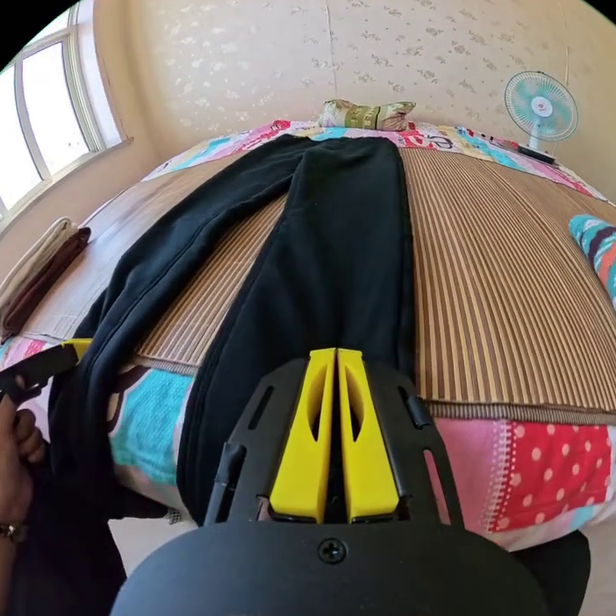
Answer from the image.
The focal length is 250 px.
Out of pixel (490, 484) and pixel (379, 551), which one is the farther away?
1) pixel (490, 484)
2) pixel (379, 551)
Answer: 1) pixel (490, 484)
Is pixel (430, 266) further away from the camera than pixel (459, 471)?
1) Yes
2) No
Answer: 1) Yes
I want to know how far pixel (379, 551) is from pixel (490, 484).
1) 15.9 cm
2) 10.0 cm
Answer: 1) 15.9 cm
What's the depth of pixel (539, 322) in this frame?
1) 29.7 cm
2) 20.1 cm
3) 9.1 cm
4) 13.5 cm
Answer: 2) 20.1 cm
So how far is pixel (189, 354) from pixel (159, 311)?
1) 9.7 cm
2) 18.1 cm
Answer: 1) 9.7 cm
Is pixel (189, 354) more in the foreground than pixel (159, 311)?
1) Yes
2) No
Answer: 1) Yes
